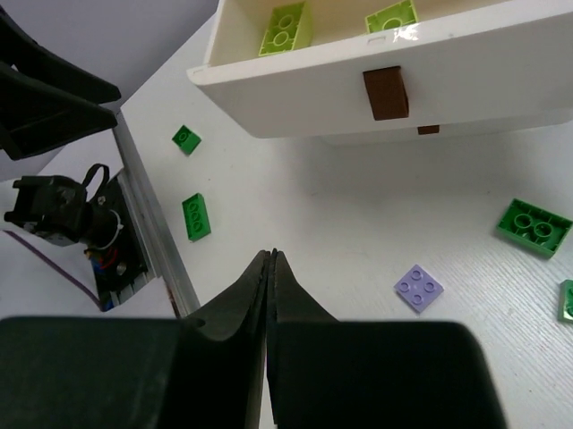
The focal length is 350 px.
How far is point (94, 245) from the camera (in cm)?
53.2
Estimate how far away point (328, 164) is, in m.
0.437
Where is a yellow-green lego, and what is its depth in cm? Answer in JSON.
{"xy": [400, 13], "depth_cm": 23.0}
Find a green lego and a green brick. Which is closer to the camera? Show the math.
Green lego: at (535, 228), depth: about 29.9 cm
Green brick: at (198, 225), depth: about 49.2 cm
Compare the depths: 29.9 < 49.2
Closer: green lego
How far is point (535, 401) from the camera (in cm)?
27.7
